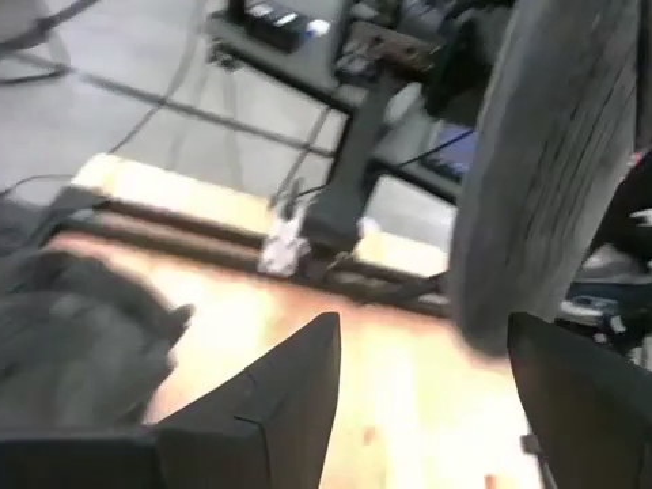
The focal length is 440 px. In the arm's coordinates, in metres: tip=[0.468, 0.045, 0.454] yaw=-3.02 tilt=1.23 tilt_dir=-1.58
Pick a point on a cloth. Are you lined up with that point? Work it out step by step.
Cloth: at (59, 333)
Spot straight below the gripper: below the picture
Error right in the picture ~ -0.185 m
Error up in the picture ~ 0.150 m
Picture right, in the arm's axes = (cos(yaw), sin(yaw)) = (cos(-3.02), sin(-3.02)) = (-0.993, -0.121)
Picture up, in the arm's axes = (-sin(yaw), cos(yaw)) = (0.121, -0.993)
Move = error right * picture right + error up * picture up = -0.185 * (-0.993, -0.121) + 0.150 * (0.121, -0.993) = (0.202, -0.127) m
Target = tip + move = (0.468, 0.045) + (0.202, -0.127) = (0.670, -0.082) m
Length of the move = sqrt(0.202**2 + (-0.127)**2) = 0.239 m
Lined up (within 0.02 m)? 0.239 >= 0.02, so no
